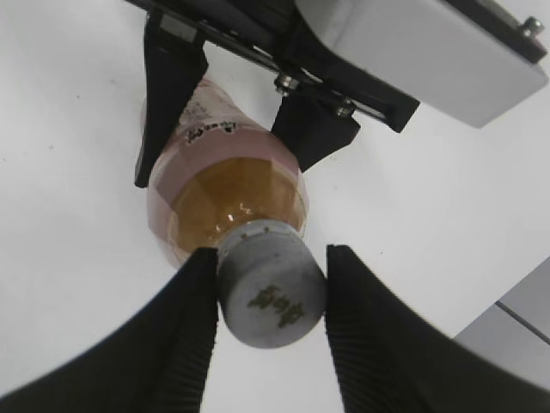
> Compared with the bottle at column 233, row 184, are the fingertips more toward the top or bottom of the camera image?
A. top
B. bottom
B.
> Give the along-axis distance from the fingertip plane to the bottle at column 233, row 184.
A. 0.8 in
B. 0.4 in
A.
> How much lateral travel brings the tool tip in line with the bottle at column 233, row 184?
Left 0.5 in
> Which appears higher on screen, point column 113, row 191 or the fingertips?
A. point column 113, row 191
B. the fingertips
A.
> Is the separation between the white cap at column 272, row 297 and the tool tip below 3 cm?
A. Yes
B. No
A.
